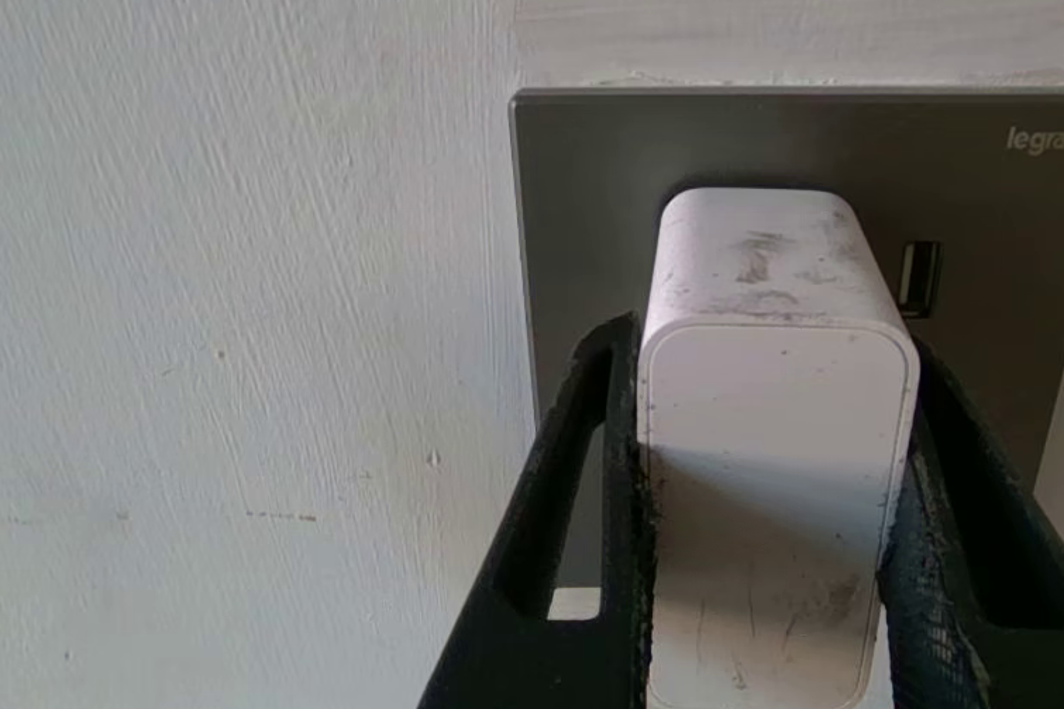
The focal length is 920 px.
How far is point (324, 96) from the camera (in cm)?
14.4
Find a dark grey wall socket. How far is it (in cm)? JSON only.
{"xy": [1042, 206], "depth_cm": 13.8}
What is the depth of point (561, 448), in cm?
10.6
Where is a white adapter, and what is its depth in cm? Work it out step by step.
Pixel: (774, 460)
Edges: (651, 480), (901, 480)
Span in pixels = 901 - 651 = 250 px
Physical span ~ 2.8 cm
Distance = focal length * physical span / span in pixels = 920 * 2.8 / 250 = 10.3 cm
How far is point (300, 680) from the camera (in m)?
0.20
